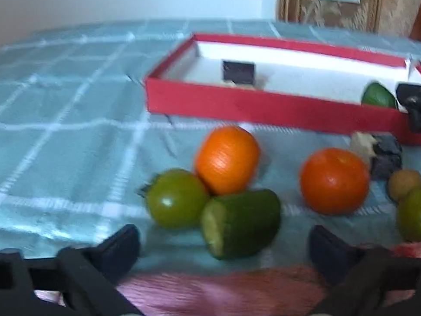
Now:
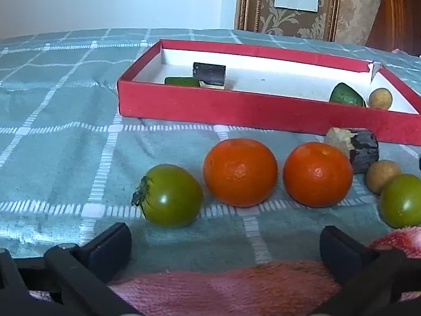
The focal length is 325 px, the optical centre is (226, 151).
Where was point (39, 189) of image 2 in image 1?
[62, 186]
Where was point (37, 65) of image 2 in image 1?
[73, 58]
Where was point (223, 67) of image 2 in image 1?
[252, 66]
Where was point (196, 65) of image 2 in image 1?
[225, 63]
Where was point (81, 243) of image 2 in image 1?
[95, 243]
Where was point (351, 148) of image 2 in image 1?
[372, 155]
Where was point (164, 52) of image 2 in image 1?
[199, 45]
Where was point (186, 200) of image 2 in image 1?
[191, 203]
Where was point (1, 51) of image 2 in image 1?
[38, 43]
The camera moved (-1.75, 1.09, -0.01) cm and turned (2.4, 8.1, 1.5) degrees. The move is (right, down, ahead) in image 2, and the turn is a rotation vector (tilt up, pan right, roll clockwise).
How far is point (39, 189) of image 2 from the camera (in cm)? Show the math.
In image 1: (62, 186)
Lens distortion: too large to triangulate
Depth ≈ 17.9 cm
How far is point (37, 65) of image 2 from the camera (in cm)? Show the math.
In image 1: (73, 58)
Lens distortion: too large to triangulate
Depth ≈ 40.0 cm
